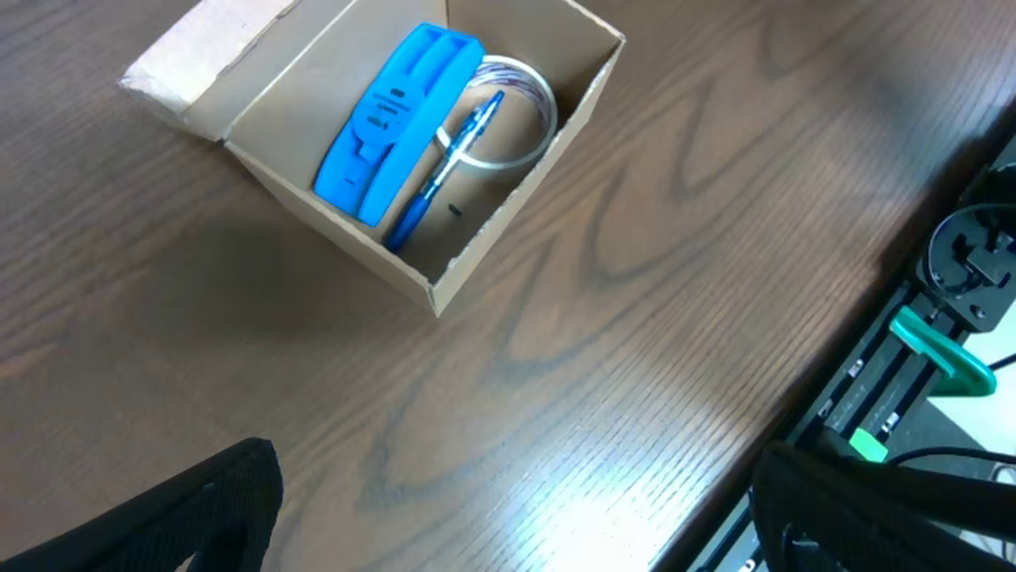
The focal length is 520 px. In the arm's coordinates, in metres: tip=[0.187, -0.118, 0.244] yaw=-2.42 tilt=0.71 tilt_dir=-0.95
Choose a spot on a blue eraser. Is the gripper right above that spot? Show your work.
Blue eraser: at (404, 108)
Where the gripper would land: (475, 431)
Offset right in the picture ≈ -0.053 m
Offset up in the picture ≈ 0.204 m
Picture right, in the arm's axes = (cos(yaw), sin(yaw)) = (cos(-2.42), sin(-2.42)) = (-0.751, -0.661)
Picture up, in the arm's axes = (-sin(yaw), cos(yaw)) = (0.661, -0.751)
Move = offset right × picture right + offset up × picture up = -0.053 × (-0.751, -0.661) + 0.204 × (0.661, -0.751) = (0.175, -0.118) m
New position = tip + move = (0.187, -0.118) + (0.175, -0.118) = (0.362, -0.236) m
Distance to move = √(0.175² + (-0.118)²) = 0.211 m
Lined up (within 0.02 m)? 0.211 ≥ 0.02, so no
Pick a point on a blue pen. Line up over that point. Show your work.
Blue pen: at (473, 124)
Where the gripper would land: (475, 431)
Offset right in the picture ≈ -0.007 m
Offset up in the picture ≈ 0.207 m
Picture right, in the arm's axes = (cos(yaw), sin(yaw)) = (cos(-2.42), sin(-2.42)) = (-0.751, -0.661)
Picture up, in the arm's axes = (-sin(yaw), cos(yaw)) = (0.661, -0.751)
Move = offset right × picture right + offset up × picture up = -0.007 × (-0.751, -0.661) + 0.207 × (0.661, -0.751) = (0.142, -0.151) m
New position = tip + move = (0.187, -0.118) + (0.142, -0.151) = (0.329, -0.269) m
Distance to move = √(0.142² + (-0.151)²) = 0.207 m
Lined up to begin with (within 0.02 m)? 0.207 ≥ 0.02, so no
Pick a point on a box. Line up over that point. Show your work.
Box: at (256, 77)
Where the gripper would land: (475, 431)
Offset right in the picture ≈ -0.129 m
Offset up in the picture ≈ 0.192 m
Picture right, in the arm's axes = (cos(yaw), sin(yaw)) = (cos(-2.42), sin(-2.42)) = (-0.751, -0.661)
Picture up, in the arm's axes = (-sin(yaw), cos(yaw)) = (0.661, -0.751)
Move = offset right × picture right + offset up × picture up = -0.129 × (-0.751, -0.661) + 0.192 × (0.661, -0.751) = (0.224, -0.059) m
New position = tip + move = (0.187, -0.118) + (0.224, -0.059) = (0.411, -0.177) m
Distance to move = √(0.224² + (-0.059)²) = 0.232 m
Lined up to begin with (within 0.02 m)? 0.232 ≥ 0.02, so no
